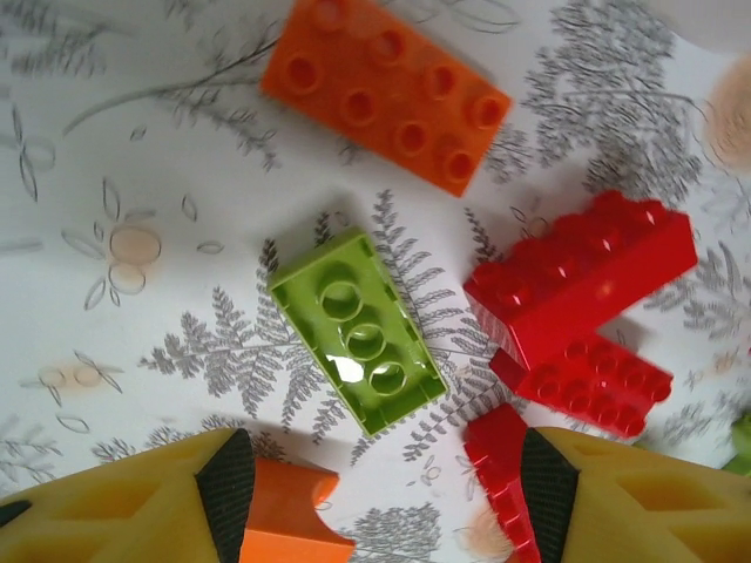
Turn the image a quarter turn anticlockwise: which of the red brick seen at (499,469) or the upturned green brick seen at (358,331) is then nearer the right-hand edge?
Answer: the red brick
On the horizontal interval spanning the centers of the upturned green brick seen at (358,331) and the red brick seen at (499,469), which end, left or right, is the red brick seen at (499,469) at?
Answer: right
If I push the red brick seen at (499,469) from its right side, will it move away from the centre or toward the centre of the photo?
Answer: toward the centre
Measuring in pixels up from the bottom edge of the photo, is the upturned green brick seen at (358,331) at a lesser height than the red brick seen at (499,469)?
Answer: no
